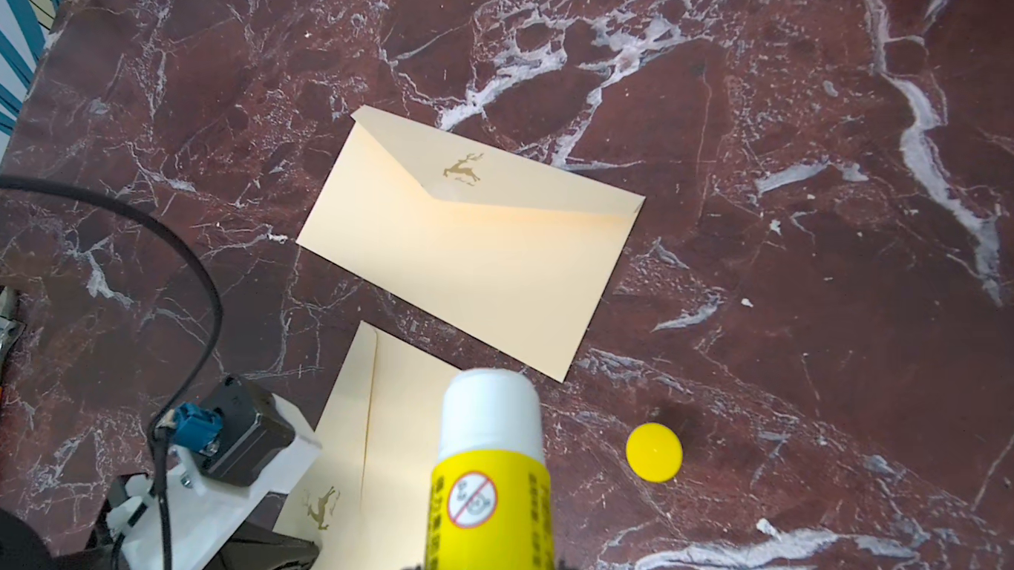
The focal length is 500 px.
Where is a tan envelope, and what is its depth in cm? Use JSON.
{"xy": [485, 234], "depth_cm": 31.9}
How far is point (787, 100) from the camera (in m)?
0.273
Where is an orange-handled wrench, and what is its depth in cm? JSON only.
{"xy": [0, 329], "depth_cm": 46.1}
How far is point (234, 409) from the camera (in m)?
0.204
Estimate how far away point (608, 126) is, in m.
0.306
